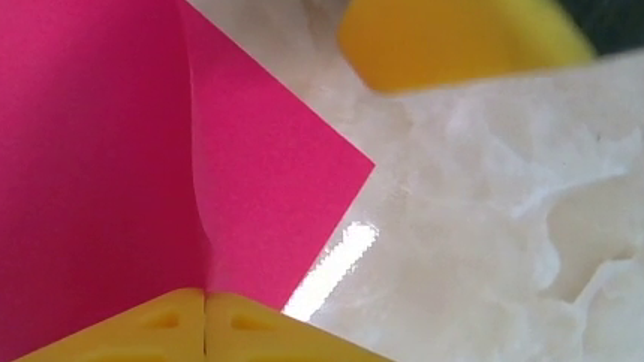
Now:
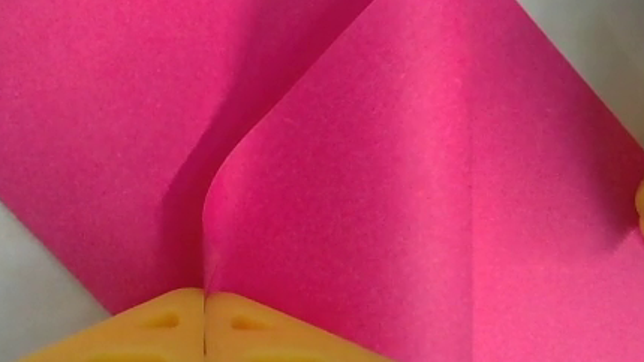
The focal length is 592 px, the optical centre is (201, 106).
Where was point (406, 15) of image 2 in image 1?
[72, 6]
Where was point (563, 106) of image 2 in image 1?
[220, 67]
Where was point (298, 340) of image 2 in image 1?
on the gripper
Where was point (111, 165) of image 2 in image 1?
out of view
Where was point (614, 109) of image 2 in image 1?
[269, 67]
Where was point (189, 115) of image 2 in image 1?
out of view
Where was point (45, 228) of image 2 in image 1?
out of view
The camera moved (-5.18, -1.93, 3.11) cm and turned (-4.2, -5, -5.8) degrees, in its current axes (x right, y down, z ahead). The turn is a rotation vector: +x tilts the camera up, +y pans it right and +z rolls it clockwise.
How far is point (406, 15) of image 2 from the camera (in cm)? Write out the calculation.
Match in image 1: (72, 6)
Lens distortion: small
With the camera's turn undone = (72, 6) rotated by (4.2, 5, 5.8) degrees = (136, -47)
Disparity in x = 136 - 406 = -270 px
Pixels from centre = 136 - 201 = -65 px
Depth = (focal length * move right - pixels from centre * move ahead) / disparity = (592 * (-5.18) - (-65) * 3.11) / (-270) = (-3066.56 - (-202.15)) / (-270) = -2864.41 / (-270) = 10.6 cm
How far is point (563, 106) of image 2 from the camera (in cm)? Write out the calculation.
Match in image 1: (220, 67)
Lens distortion: small
With the camera's turn undone = (220, 67) rotated by (4.2, 5, 5.8) degrees = (278, 28)
Disparity in x = 278 - 563 = -285 px
Pixels from centre = 278 - 201 = 77 px
Depth = (focal length * move right - pixels from centre * move ahead) / disparity = (592 * (-5.18) - 77 * 3.11) / (-285) = (-3066.56 - 239.47) / (-285) = -3306.03 / (-285) = 11.6 cm
